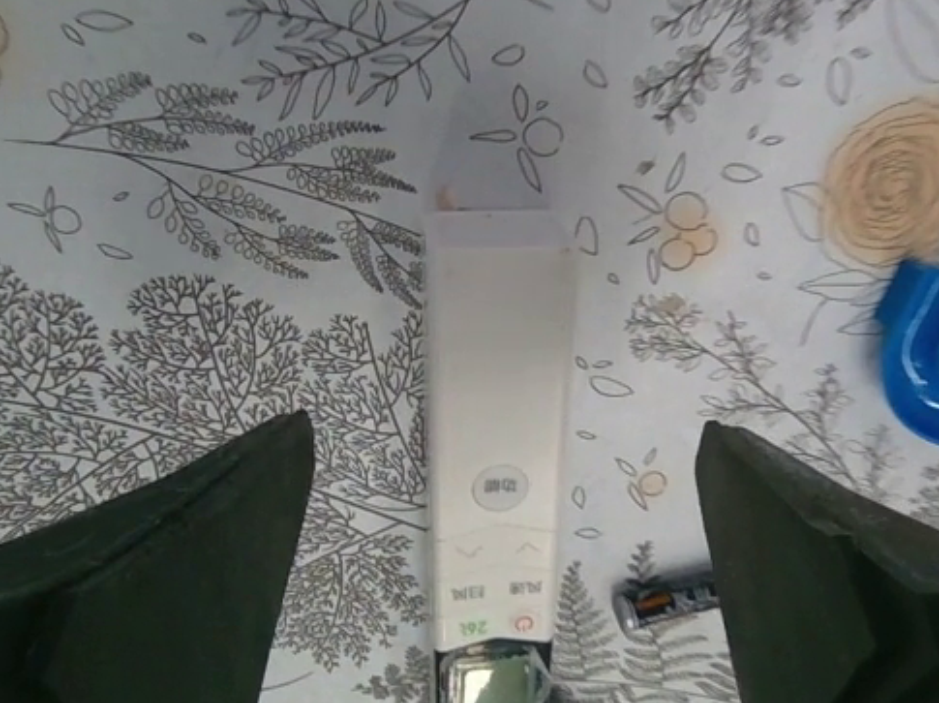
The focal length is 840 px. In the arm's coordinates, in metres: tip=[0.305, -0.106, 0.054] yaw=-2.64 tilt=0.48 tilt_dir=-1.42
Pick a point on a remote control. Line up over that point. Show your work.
Remote control: at (498, 252)
Where the gripper would land: (485, 400)
Offset right in the picture ≈ 0.002 m
Offset up in the picture ≈ 0.031 m
Picture right, in the arm's axes = (cos(yaw), sin(yaw)) = (cos(-2.64), sin(-2.64)) = (-0.877, -0.481)
Picture up, in the arm's axes = (-sin(yaw), cos(yaw)) = (0.481, -0.877)
Move = offset right * picture right + offset up * picture up = 0.002 * (-0.877, -0.481) + 0.031 * (0.481, -0.877) = (0.013, -0.028) m
New position = tip + move = (0.305, -0.106) + (0.013, -0.028) = (0.318, -0.134) m
Length of the move = sqrt(0.013^2 + (-0.028)^2) = 0.031 m
Lined up before moving (within 0.02 m)? 0.031 >= 0.02, so no
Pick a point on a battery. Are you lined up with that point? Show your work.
Battery: at (663, 601)
Where the gripper would land: (485, 400)
Offset right in the picture ≈ 0.052 m
Offset up in the picture ≈ -0.081 m
Picture right, in the arm's axes = (cos(yaw), sin(yaw)) = (cos(-2.64), sin(-2.64)) = (-0.877, -0.481)
Picture up, in the arm's axes = (-sin(yaw), cos(yaw)) = (0.481, -0.877)
Move = offset right * picture right + offset up * picture up = 0.052 * (-0.877, -0.481) + (-0.081) * (0.481, -0.877) = (-0.085, 0.046) m
New position = tip + move = (0.305, -0.106) + (-0.085, 0.046) = (0.220, -0.060) m
Length of the move = sqrt((-0.085)^2 + 0.046^2) = 0.097 m
Lined up (within 0.02 m)? 0.097 >= 0.02, so no
